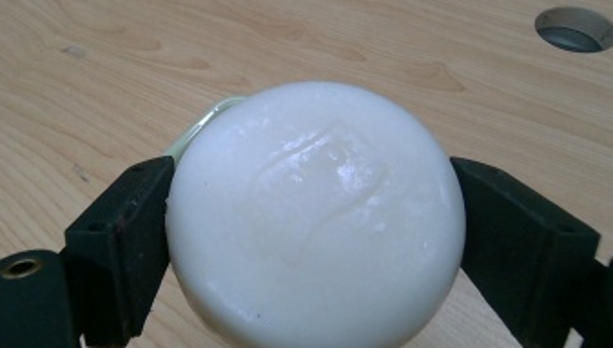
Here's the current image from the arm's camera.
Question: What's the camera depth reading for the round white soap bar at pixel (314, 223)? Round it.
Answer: 0.07 m

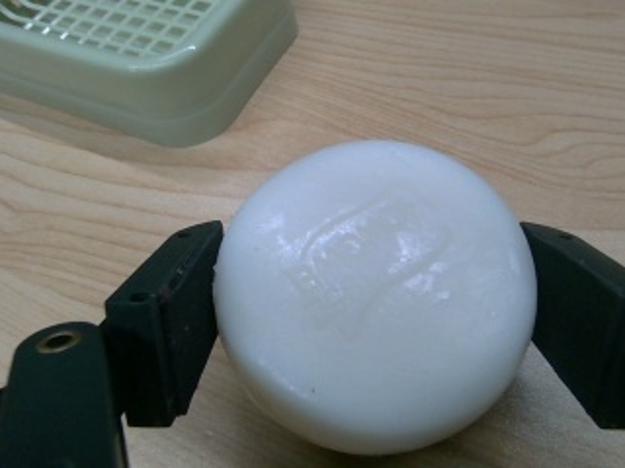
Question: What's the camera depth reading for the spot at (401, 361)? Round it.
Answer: 0.06 m

